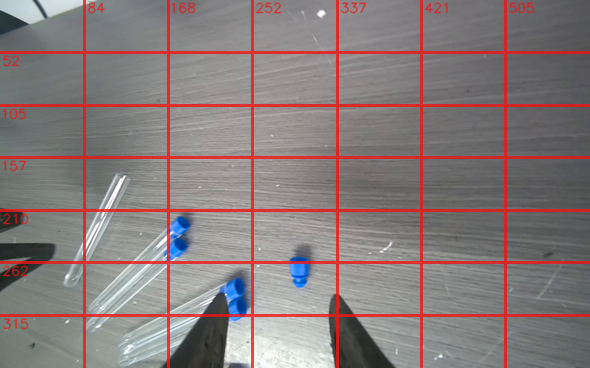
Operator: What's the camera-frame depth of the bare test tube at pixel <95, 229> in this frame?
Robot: roughly 0.279 m
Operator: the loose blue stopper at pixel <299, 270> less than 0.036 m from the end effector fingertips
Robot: no
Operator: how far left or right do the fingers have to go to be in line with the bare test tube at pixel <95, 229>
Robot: 0.257 m to the left
